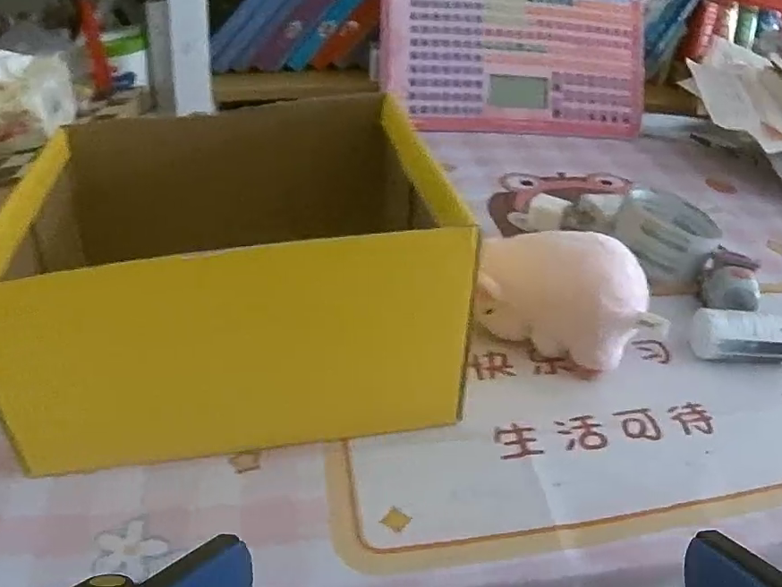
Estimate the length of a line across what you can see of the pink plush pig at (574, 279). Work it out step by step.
True size ≈ 7.5 cm
Opposite edges: (565, 356), (580, 231)
Size in pixels = sqrt((580 - 565)^2 + (356 - 231)^2) = 126 px
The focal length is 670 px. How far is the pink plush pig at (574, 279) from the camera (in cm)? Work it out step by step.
Depth = focal length * true size / size in pixels = 670 * 7.5 / 126 = 39.9 cm
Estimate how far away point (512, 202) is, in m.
0.590
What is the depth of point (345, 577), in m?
0.284
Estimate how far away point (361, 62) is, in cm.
75.6
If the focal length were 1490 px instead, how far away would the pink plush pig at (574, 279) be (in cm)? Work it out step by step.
Depth = focal length * true size / size in pixels = 1490 * 7.5 / 126 = 88.7 cm
